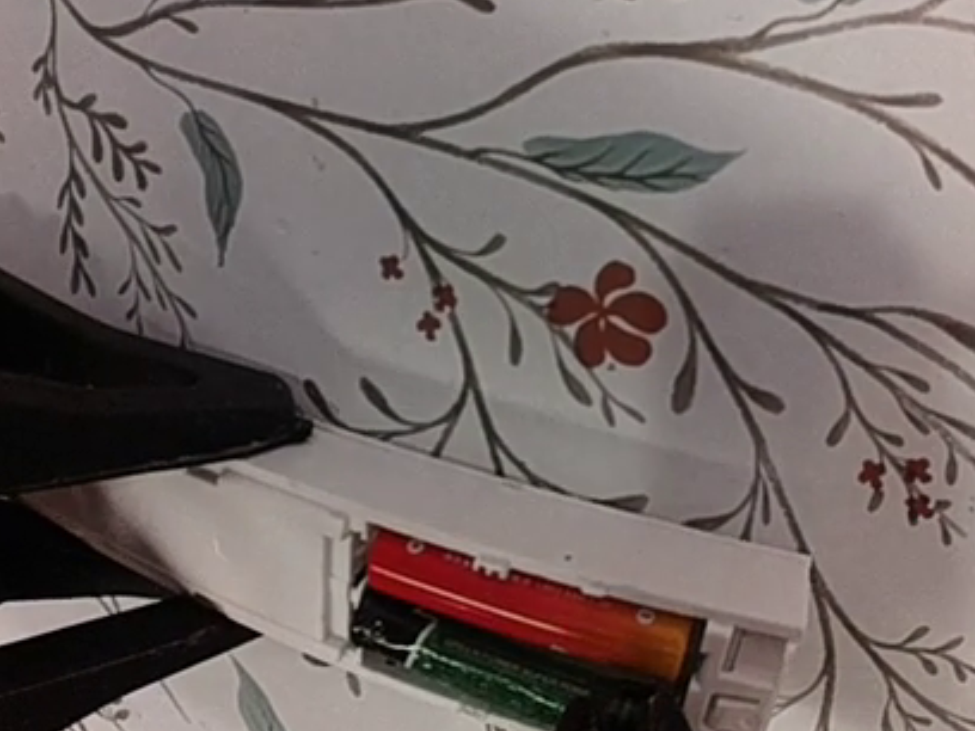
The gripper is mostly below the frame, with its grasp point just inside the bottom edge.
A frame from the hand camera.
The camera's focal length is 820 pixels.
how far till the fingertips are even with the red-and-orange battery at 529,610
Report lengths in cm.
1 centimeter.
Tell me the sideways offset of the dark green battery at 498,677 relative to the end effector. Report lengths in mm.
Should be 16 millimeters left.
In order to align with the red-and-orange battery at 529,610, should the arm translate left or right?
Left, as far as I can tell.
